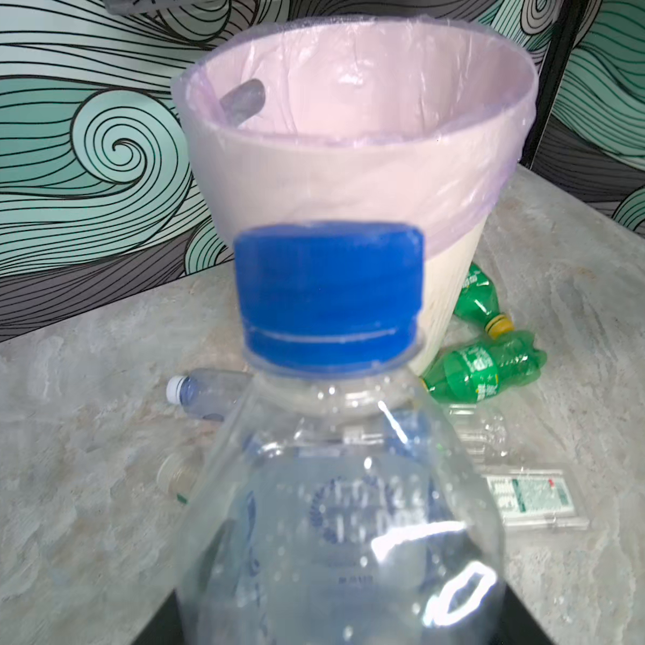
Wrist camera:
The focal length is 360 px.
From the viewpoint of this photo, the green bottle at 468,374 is 15.4 inches away.
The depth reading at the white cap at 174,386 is 16.5 inches.
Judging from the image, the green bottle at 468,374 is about 5.3 inches long.
